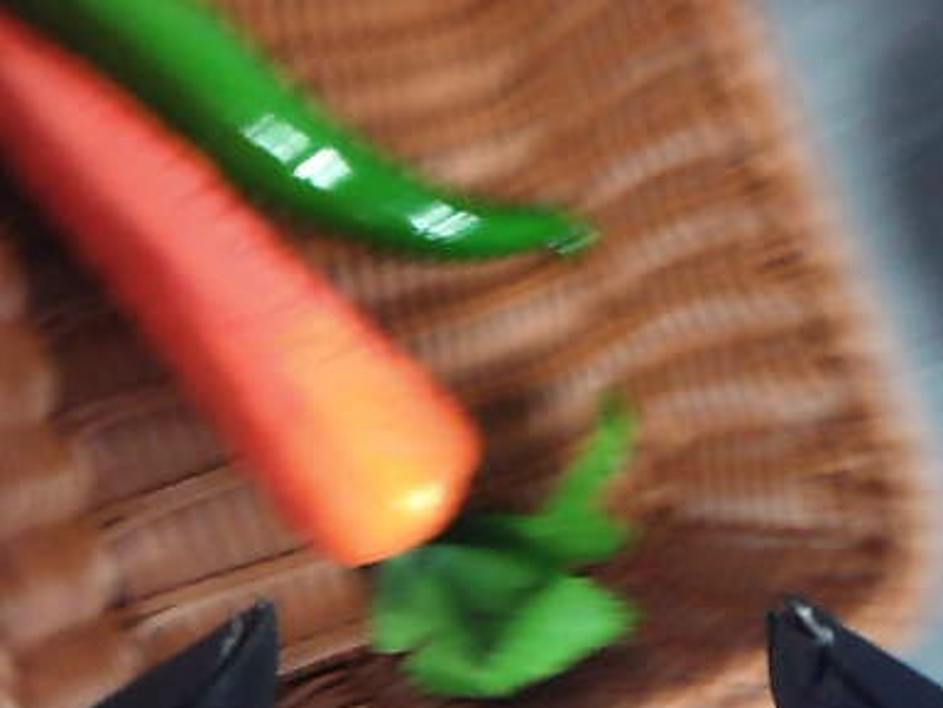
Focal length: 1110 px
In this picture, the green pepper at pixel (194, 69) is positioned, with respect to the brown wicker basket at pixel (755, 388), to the left.
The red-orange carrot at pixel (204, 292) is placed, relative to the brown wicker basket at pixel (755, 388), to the left in this shot.
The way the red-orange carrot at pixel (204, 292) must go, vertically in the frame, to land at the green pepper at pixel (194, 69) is up.
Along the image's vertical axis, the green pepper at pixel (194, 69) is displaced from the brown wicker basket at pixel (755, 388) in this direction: up.
